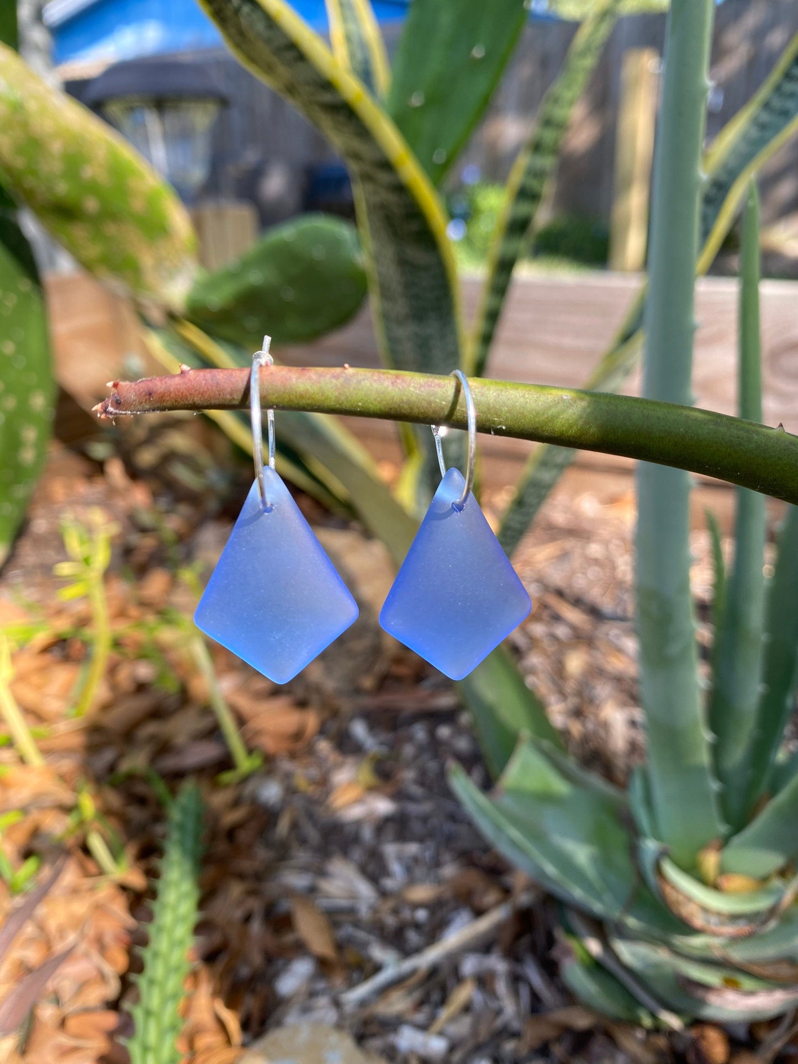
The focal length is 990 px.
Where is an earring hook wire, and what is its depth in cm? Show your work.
Location: (258, 417)
Endpoints: (264, 336), (264, 509)
Span in pixels = 509 − 336 = 173 px
True span ≈ 2.5 cm
Depth = focal length × true span ÷ span in pixels = 990 × 2.5 ÷ 173 = 14.3 cm
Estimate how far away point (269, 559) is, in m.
0.154
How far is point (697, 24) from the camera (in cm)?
20.1
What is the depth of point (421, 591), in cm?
15.6
